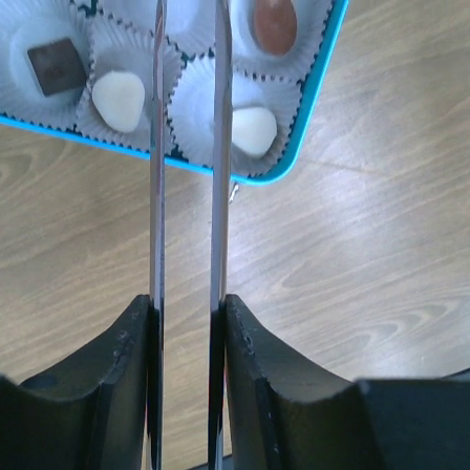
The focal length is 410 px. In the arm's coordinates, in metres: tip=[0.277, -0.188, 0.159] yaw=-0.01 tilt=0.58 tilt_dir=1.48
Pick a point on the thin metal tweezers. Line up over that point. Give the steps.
Thin metal tweezers: pixel (154, 398)
Going straight down, the gripper lands at: (178, 215)
Gap right in the image ≈ -0.012 m
Gap up in the image ≈ -0.018 m
Image right, in the arm's axes = (cos(yaw), sin(yaw)) = (cos(-0.01), sin(-0.01)) = (1.000, -0.010)
Image up, in the arm's axes = (-sin(yaw), cos(yaw)) = (0.010, 1.000)
Move = gap right × image right + gap up × image up = -0.012 × (1.000, -0.010) + (-0.018) × (0.010, 1.000) = (-0.012, -0.018) m
Target = tip + move = (0.277, -0.188) + (-0.012, -0.018) = (0.265, -0.206) m
Distance to move = √((-0.012)² + (-0.018)²) = 0.022 m
Lined up to begin with (within 0.02 m)? 0.022 ≥ 0.02, so no
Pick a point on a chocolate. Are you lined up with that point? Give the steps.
Chocolate: pixel (59, 70)
Going straight down, the gripper lands at: (178, 215)
Gap right in the image ≈ -0.070 m
Gap up in the image ≈ 0.093 m
Image right, in the arm's axes = (cos(yaw), sin(yaw)) = (cos(-0.01), sin(-0.01)) = (1.000, -0.010)
Image up, in the arm's axes = (-sin(yaw), cos(yaw)) = (0.010, 1.000)
Move = gap right × image right + gap up × image up = -0.070 × (1.000, -0.010) + 0.093 × (0.010, 1.000) = (-0.069, 0.094) m
Target = tip + move = (0.277, -0.188) + (-0.069, 0.094) = (0.208, -0.094) m
Distance to move = √((-0.069)² + 0.094²) = 0.117 m
Lined up (within 0.02 m)? 0.117 ≥ 0.02, so no
